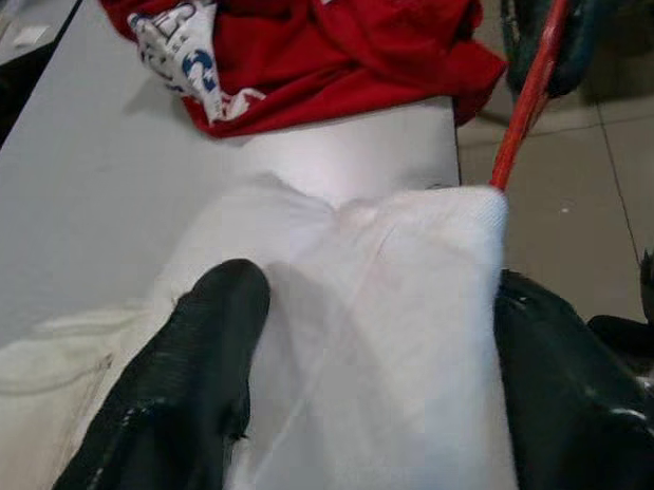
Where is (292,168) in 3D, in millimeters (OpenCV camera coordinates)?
(-36, -77, 429)

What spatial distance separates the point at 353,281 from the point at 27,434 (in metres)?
0.30

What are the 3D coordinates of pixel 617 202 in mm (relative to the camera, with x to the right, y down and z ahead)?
(705, -104, 1030)

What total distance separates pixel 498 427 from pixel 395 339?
0.02 m

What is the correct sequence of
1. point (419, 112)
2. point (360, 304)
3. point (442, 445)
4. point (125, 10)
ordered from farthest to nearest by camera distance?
point (125, 10)
point (419, 112)
point (360, 304)
point (442, 445)

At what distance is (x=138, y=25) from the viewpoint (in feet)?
1.56

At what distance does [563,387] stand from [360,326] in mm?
35

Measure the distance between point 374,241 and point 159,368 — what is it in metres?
0.05

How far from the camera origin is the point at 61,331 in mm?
343

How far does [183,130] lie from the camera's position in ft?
1.75

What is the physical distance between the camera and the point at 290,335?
91mm

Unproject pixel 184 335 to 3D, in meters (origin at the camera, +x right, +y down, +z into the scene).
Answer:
(-0.022, 0.014, 0.066)

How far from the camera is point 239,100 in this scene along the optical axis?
1.560 feet

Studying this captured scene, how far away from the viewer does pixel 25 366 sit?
12.98 inches

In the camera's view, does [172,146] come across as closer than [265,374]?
No

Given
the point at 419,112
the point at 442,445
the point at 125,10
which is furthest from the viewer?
the point at 125,10

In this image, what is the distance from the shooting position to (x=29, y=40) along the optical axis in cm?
89.9

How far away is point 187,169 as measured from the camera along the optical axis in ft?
1.62

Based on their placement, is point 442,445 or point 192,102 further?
point 192,102

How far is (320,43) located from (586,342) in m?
0.46

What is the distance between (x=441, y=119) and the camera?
0.38 meters

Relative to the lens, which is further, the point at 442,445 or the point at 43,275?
the point at 43,275
